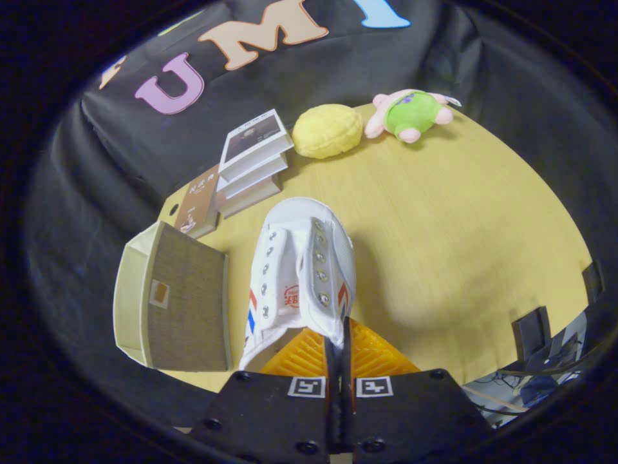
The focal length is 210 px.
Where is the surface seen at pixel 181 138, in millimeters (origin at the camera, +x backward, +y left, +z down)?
(-680, 550, -446)

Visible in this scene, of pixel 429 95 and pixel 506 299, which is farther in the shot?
pixel 429 95

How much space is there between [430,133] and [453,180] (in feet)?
0.55

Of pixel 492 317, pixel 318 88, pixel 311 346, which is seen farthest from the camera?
pixel 318 88

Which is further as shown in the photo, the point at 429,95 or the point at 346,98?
the point at 346,98

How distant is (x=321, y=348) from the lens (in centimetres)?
9.8

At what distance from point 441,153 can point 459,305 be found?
1.060 ft

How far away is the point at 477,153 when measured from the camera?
292mm

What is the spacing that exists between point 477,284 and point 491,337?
89 mm

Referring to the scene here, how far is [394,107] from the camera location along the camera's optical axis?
327 mm

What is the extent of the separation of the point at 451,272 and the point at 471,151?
0.967ft

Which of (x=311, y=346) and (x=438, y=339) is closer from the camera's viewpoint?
(x=311, y=346)

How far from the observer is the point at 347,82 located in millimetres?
529

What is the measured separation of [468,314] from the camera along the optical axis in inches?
7.46

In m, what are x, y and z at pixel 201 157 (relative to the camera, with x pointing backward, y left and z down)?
(-0.786, 0.483, -0.370)

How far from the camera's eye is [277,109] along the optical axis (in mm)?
640

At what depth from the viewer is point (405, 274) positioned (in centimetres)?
25.9

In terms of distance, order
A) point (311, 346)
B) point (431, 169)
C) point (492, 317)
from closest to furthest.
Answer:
point (311, 346), point (492, 317), point (431, 169)

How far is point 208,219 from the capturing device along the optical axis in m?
0.47

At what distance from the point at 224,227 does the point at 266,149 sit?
226 mm

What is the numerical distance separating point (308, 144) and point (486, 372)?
54.2cm

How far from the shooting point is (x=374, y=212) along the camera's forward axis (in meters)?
0.33

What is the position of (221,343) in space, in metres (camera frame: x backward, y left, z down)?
(-0.304, 0.165, 0.220)
